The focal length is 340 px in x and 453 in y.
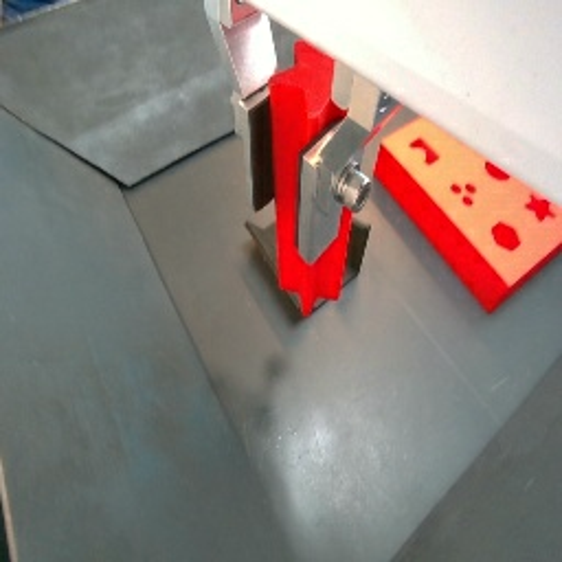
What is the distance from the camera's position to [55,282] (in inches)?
13.38

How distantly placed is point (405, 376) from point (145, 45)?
525 mm

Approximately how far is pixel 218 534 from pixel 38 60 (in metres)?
0.529

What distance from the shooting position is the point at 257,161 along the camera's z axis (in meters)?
0.139

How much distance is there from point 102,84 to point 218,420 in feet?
1.375

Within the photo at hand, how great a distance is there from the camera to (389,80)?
0.064m

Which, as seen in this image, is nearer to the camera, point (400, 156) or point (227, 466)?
point (227, 466)

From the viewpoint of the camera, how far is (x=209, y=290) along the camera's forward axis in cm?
45.7

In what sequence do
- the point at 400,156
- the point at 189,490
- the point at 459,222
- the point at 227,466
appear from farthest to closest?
the point at 400,156 → the point at 459,222 → the point at 227,466 → the point at 189,490

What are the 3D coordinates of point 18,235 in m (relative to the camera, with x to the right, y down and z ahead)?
(-0.259, -0.034, 0.343)

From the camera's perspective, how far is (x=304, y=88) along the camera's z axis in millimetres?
120

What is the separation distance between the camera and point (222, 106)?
0.581m

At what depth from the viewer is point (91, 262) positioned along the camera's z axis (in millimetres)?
389

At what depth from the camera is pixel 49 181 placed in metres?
0.431

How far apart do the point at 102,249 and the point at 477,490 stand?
1.489ft

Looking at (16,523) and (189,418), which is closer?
(16,523)

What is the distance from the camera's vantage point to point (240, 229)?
50.3 cm

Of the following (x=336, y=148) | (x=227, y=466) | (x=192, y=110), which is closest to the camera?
(x=336, y=148)

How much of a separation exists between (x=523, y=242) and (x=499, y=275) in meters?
0.057

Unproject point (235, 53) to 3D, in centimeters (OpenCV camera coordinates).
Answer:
(-1.3, -5.9, 11.8)

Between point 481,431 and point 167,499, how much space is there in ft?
1.090

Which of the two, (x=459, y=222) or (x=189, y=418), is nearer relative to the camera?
(x=189, y=418)

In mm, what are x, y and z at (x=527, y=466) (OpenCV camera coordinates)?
(242, 133, 324)
